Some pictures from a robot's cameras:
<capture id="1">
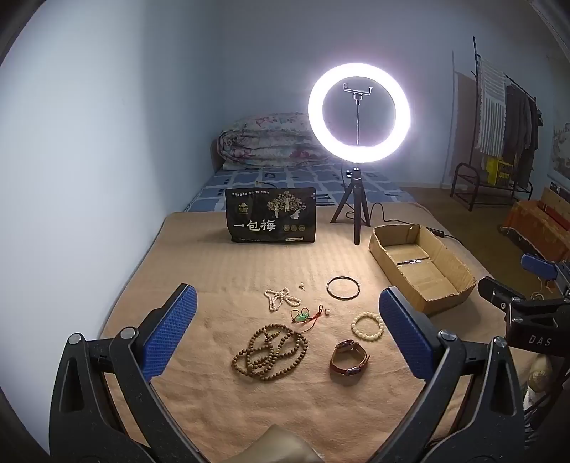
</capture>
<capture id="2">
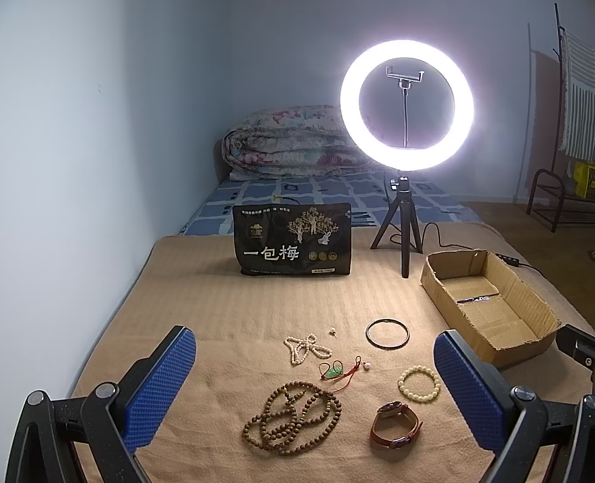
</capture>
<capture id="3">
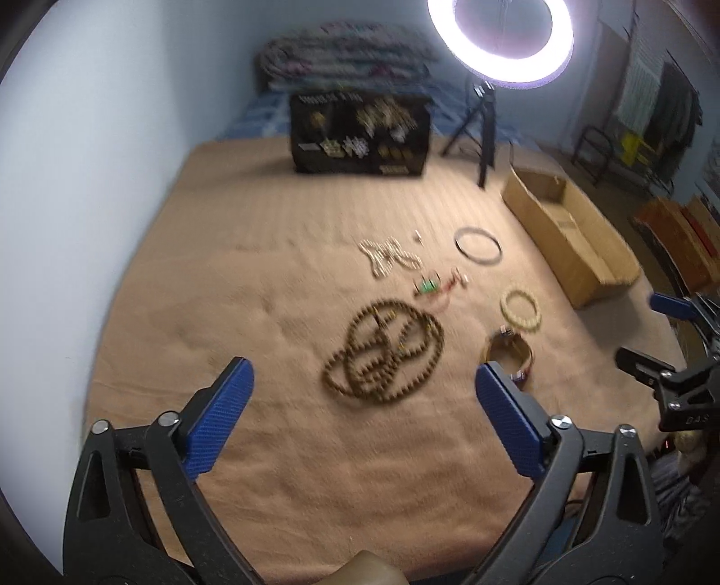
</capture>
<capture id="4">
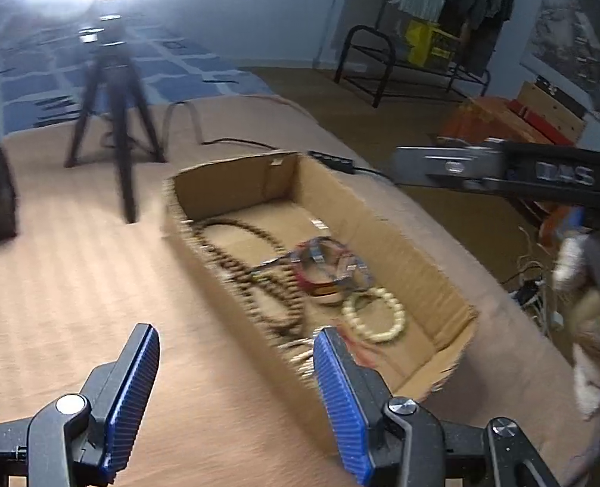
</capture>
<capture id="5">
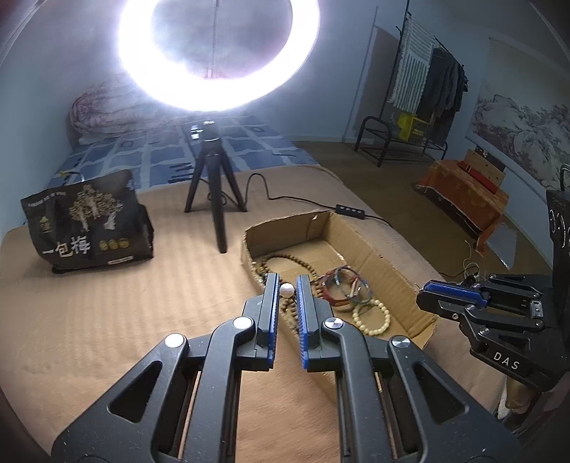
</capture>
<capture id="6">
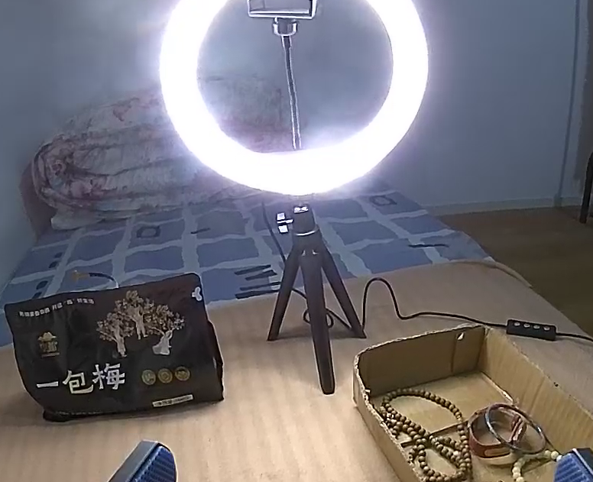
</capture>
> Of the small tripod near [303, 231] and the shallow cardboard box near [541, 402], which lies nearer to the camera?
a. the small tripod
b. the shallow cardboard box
b. the shallow cardboard box
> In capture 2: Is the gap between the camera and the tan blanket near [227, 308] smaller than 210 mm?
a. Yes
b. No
b. No
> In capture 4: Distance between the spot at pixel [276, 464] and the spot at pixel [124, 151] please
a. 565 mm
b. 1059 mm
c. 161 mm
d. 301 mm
d. 301 mm
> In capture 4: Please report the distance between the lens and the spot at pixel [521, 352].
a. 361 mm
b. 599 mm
a. 361 mm
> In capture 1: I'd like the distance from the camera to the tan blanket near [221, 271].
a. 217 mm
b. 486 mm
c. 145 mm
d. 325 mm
b. 486 mm
